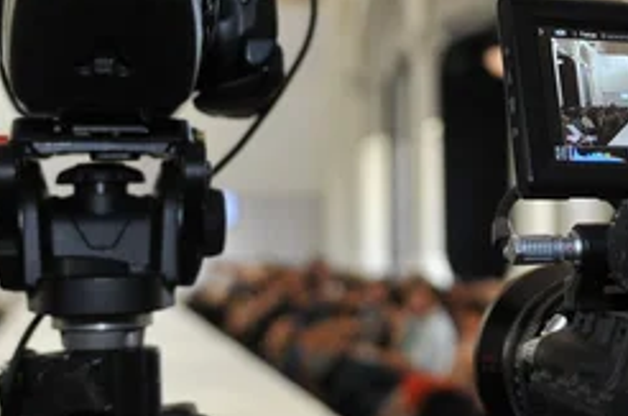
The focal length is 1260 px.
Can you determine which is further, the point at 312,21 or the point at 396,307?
the point at 396,307

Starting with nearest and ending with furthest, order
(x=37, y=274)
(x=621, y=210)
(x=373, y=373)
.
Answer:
(x=621, y=210), (x=37, y=274), (x=373, y=373)

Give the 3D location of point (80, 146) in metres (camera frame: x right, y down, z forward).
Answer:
(-0.24, -0.06, 1.36)

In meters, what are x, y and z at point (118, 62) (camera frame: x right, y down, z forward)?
(-0.19, -0.14, 1.28)

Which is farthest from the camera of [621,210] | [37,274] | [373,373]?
[373,373]

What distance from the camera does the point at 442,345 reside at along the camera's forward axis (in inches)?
280

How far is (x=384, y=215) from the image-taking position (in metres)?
18.4

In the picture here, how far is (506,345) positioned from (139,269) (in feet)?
1.32

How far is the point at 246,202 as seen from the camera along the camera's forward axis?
19.5 m

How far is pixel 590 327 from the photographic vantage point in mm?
1171

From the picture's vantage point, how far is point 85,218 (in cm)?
139

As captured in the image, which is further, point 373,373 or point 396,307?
point 396,307

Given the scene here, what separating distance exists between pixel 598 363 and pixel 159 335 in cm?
638

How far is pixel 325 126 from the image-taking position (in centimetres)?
1884

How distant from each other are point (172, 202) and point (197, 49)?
189 millimetres

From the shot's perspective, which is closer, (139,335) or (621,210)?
(621,210)

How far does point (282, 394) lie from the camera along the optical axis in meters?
4.77

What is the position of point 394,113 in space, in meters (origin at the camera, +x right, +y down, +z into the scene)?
(1.21, -1.42, 19.01)

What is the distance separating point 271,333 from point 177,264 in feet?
26.4

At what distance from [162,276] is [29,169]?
0.58 feet

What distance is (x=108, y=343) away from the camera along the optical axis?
1392 mm

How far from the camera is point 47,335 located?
457 cm

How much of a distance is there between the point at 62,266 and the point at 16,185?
102 millimetres
